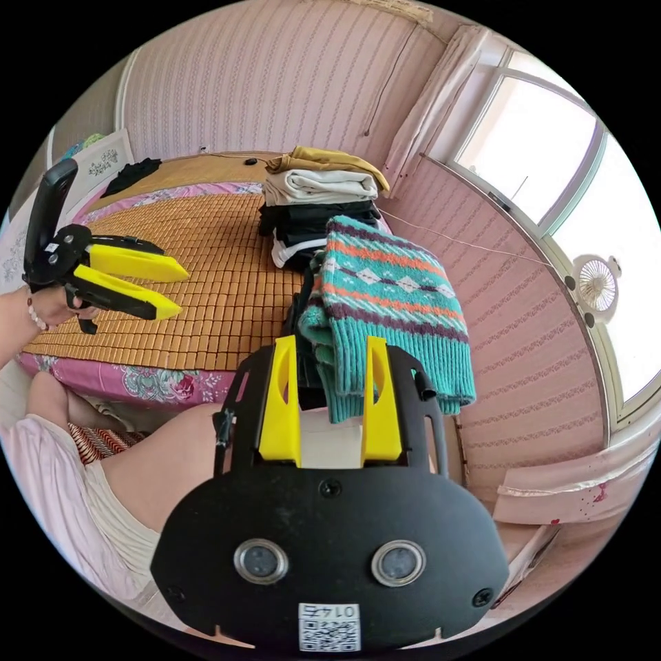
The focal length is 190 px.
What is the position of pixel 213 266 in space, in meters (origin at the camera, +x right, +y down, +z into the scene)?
(-0.366, -0.217, 0.515)

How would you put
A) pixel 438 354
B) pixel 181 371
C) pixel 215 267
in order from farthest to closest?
pixel 215 267
pixel 181 371
pixel 438 354

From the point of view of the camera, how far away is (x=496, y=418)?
2.603 feet

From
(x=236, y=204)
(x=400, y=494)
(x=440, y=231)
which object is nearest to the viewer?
(x=400, y=494)

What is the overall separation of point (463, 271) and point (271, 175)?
119.4cm

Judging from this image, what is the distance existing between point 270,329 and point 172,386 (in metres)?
0.287

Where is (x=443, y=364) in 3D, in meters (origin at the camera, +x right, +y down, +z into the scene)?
(0.166, 0.041, 0.256)

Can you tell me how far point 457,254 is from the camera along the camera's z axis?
3.516 feet

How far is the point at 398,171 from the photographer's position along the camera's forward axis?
130.7cm

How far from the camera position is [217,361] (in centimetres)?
40.4

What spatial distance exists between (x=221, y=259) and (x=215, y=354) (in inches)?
12.96

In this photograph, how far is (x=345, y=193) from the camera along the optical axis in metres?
0.476

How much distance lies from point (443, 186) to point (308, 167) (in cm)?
133.8

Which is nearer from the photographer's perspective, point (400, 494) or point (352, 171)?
point (400, 494)

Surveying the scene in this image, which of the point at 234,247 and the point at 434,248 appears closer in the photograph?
the point at 234,247

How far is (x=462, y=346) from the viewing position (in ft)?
0.869

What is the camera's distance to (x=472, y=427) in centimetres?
95.3

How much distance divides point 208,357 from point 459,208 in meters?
1.608

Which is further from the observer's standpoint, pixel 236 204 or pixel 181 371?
pixel 236 204

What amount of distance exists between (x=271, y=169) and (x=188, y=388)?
0.624 meters

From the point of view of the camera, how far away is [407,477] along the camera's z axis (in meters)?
0.045

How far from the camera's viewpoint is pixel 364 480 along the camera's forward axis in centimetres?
4.5

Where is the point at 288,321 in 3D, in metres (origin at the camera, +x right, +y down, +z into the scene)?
(-0.102, -0.036, 0.446)
